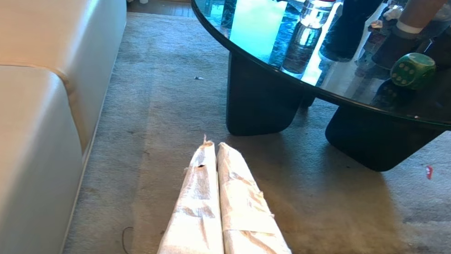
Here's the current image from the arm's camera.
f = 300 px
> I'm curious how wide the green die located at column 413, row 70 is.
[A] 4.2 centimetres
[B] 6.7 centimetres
B
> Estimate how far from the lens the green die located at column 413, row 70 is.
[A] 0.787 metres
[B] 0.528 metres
B
